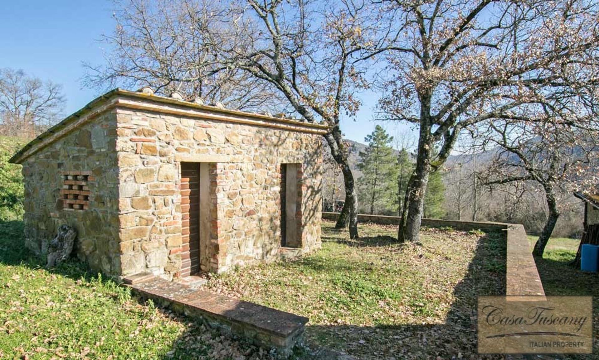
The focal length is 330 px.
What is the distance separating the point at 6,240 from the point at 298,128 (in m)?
6.61

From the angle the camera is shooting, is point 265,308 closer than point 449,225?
Yes

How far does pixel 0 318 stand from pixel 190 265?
273cm

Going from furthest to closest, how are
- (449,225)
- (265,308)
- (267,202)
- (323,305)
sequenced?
(449,225) > (267,202) > (323,305) > (265,308)

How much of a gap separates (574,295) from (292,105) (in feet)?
28.1

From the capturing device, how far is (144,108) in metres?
4.66

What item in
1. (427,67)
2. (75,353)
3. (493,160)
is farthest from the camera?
(493,160)

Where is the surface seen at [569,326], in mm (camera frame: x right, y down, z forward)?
(4064, 2195, 4898)

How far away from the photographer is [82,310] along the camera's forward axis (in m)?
3.82

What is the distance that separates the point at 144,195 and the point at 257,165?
98.8 inches

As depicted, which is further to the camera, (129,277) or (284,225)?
(284,225)

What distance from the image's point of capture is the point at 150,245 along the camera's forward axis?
4.86 meters

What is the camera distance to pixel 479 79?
7340mm

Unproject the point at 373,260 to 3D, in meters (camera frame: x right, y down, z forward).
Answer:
(1.79, 1.95, 7.90)

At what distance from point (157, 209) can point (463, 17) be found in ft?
28.0

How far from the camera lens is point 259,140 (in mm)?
6809

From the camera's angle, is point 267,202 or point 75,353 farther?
point 267,202

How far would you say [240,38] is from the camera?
10.4 m

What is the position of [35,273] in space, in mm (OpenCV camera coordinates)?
(-3891, 1375, 4789)

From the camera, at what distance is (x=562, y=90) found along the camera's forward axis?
714 cm

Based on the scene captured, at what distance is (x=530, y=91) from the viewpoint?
7125 millimetres

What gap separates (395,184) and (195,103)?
24.9 metres

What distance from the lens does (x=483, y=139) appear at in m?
9.23
